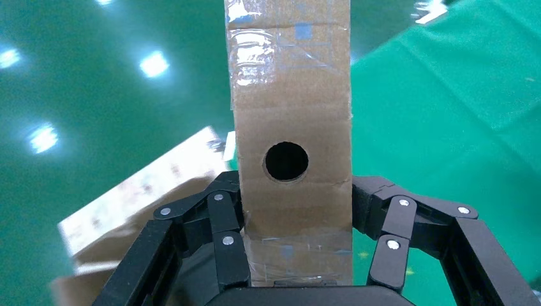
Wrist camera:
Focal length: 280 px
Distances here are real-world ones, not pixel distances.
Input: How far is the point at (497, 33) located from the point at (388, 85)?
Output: approximately 30.0 centimeters
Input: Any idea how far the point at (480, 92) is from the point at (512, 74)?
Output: approximately 9.3 centimeters
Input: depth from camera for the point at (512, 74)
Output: approximately 65.0 centimeters
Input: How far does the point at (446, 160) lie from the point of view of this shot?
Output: approximately 61.0 centimeters
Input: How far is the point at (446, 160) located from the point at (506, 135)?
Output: approximately 15.2 centimeters
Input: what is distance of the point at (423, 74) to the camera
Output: approximately 66.3 centimeters
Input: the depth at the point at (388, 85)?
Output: approximately 66.2 centimeters
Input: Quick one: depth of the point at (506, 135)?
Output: approximately 61.6 centimeters
